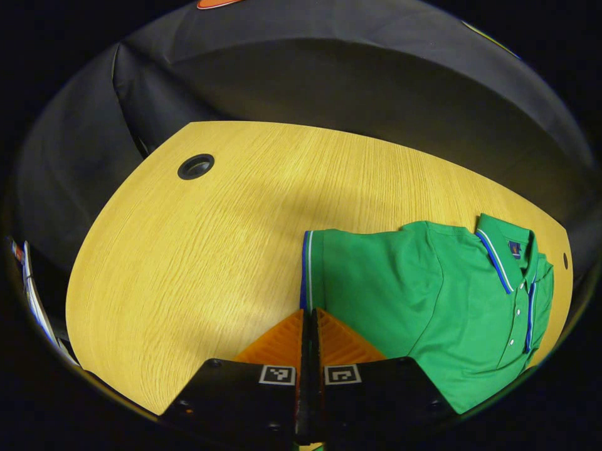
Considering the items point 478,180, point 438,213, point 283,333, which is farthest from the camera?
point 478,180

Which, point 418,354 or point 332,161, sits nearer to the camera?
point 418,354

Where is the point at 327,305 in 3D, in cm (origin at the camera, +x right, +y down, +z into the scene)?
(1.9, 6.7, 13.5)

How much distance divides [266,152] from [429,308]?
25.2 cm

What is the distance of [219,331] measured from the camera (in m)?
0.123

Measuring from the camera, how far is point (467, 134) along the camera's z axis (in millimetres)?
181

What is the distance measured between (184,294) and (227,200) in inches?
4.25

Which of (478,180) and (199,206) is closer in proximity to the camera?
(199,206)

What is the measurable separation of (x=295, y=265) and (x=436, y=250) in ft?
0.422

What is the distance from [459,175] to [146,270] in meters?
0.405

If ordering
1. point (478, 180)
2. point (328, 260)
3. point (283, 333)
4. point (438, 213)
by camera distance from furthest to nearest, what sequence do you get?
1. point (478, 180)
2. point (438, 213)
3. point (328, 260)
4. point (283, 333)

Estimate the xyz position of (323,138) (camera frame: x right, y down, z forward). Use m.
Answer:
(0.028, -0.131, 0.243)

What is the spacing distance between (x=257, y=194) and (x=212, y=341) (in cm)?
15.4

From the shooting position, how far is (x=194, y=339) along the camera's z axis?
11.7cm

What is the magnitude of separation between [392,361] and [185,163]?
0.979 ft

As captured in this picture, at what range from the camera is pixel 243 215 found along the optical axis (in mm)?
177

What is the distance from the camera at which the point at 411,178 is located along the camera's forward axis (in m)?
0.203

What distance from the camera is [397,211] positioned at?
17.7cm

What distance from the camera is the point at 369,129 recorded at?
248 mm

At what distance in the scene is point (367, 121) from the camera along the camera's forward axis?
0.237 meters

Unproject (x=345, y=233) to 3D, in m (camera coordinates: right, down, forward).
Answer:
(0.037, 0.008, 0.164)

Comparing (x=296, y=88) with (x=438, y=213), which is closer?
(x=438, y=213)

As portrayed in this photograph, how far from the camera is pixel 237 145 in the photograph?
24.1 centimetres
